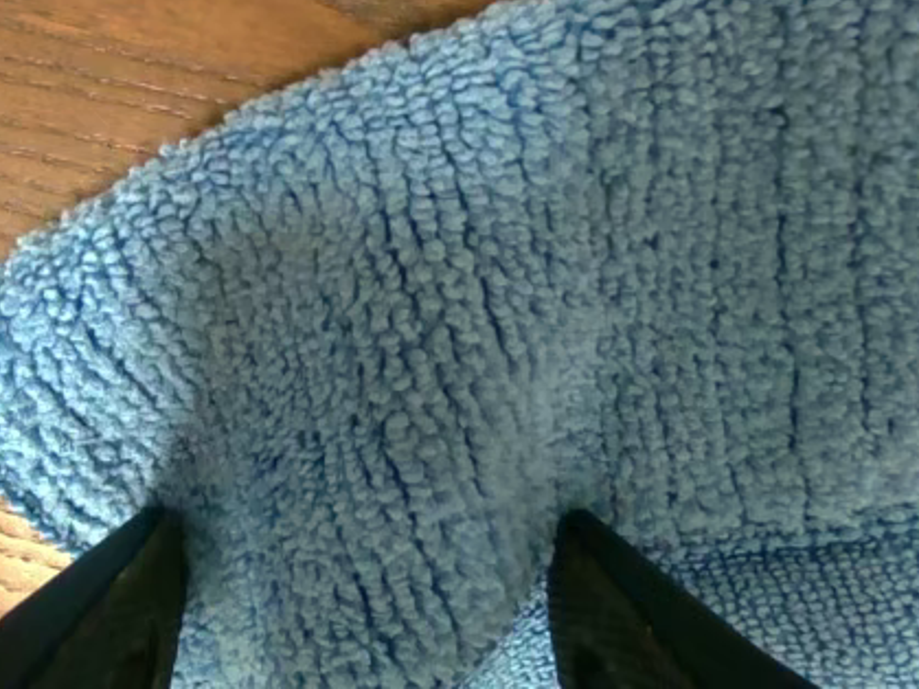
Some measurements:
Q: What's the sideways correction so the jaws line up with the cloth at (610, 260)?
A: right: 3.0 cm
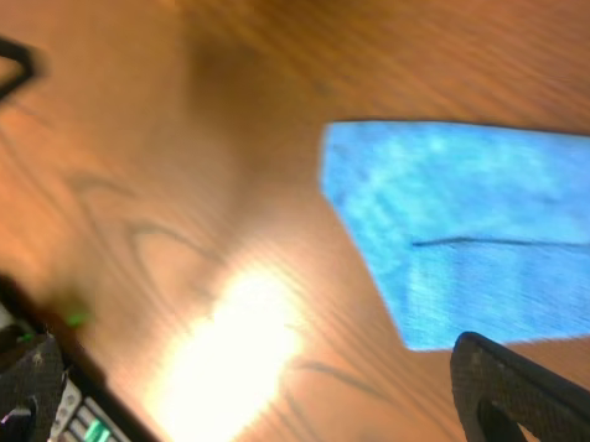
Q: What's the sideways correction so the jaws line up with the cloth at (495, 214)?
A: right: 18.2 cm
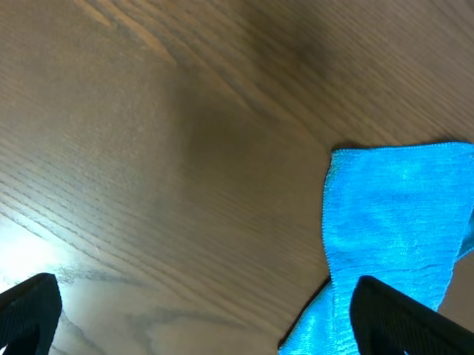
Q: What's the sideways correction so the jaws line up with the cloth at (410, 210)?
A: right: 21.6 cm
